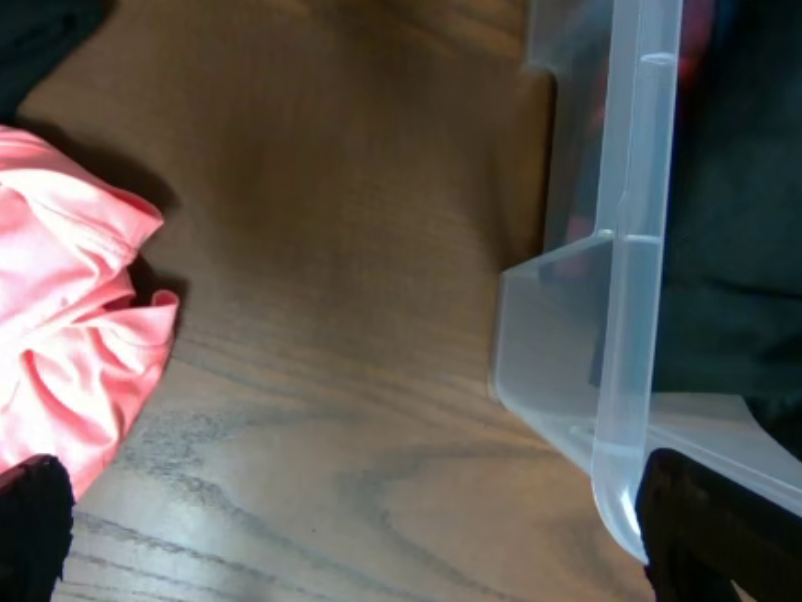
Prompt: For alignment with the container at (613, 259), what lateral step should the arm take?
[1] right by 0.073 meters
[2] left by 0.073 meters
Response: 1

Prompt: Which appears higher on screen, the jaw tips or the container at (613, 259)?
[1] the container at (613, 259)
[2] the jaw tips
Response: 1

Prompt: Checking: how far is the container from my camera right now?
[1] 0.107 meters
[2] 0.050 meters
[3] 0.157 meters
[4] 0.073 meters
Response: 3

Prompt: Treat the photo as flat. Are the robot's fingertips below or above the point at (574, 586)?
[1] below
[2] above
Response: 2

